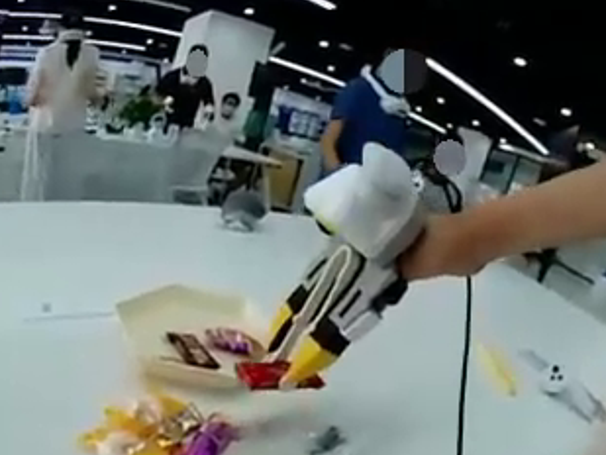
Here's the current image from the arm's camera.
the red snack bar near (267,375) ↔ the cream tray near (144,308) distance	24.4 centimetres
measured depth of the cream tray near (144,308)	51.1 centimetres
pixel (487,367) distance from lens	65.4 centimetres
camera-to-red snack bar near (267,375) distance	34.7 centimetres
closest to lens, pixel (434,412) or pixel (320,99)	pixel (434,412)
